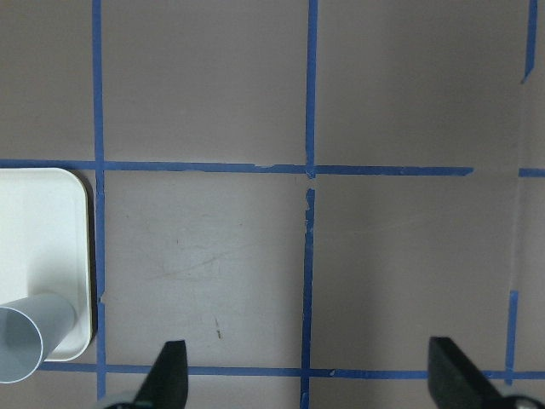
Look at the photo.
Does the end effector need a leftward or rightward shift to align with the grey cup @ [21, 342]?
left
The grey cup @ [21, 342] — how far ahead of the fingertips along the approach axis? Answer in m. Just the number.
0.257
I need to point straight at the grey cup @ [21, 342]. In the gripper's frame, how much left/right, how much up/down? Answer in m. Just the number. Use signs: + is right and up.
[-0.292, -0.122]
